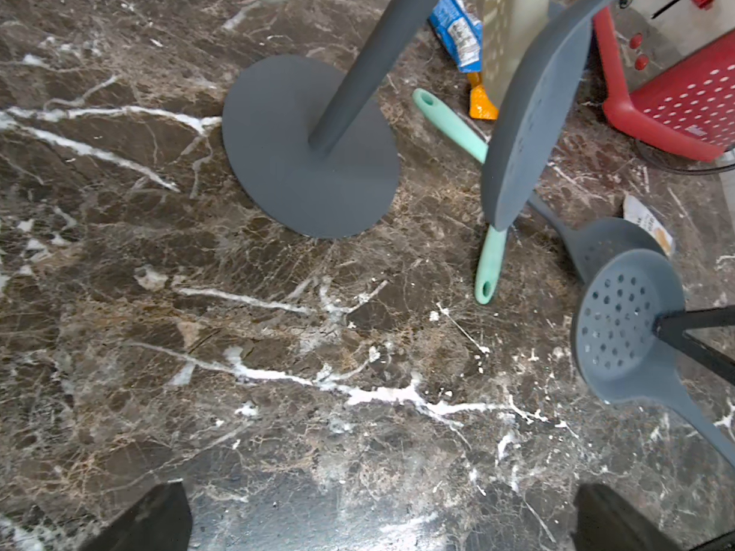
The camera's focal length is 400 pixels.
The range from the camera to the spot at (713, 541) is 425 millimetres.
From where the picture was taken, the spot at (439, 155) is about 368 millimetres away.
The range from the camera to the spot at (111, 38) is 260 millimetres.
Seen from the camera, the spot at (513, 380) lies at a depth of 348 millimetres.
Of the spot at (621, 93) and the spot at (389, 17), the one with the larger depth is the spot at (621, 93).
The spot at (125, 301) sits 232 millimetres from the camera.
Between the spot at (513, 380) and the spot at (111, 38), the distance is 377 millimetres.
